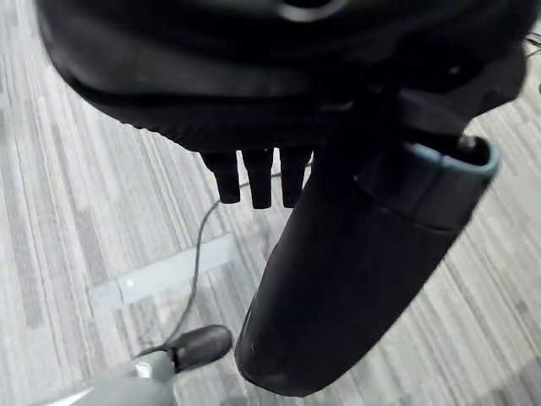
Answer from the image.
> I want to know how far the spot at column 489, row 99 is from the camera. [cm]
4.4 centimetres
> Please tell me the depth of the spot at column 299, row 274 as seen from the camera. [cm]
6.2 centimetres
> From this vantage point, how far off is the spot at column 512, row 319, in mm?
775 millimetres
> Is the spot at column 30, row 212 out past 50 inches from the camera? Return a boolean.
false
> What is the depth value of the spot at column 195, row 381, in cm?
61.4 centimetres
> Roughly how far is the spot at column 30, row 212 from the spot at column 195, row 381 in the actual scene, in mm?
609 millimetres
